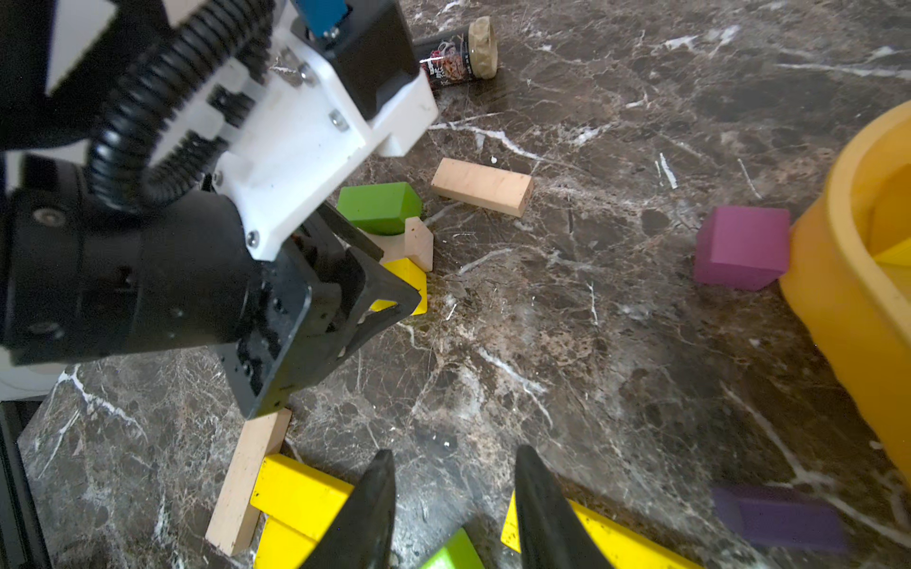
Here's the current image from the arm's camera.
### Where's the yellow block at <627, 550> relative to the claw, left or right?
a: left b: right
b

### By how much should the gripper move forward to bring its tips level with the yellow block at <627, 550>?
1.8 centimetres

### How far vertically does the yellow block at <627, 550> sit from the gripper's forward line, in the gripper's own frame?
a: up 8.2 centimetres b: down 8.2 centimetres
b

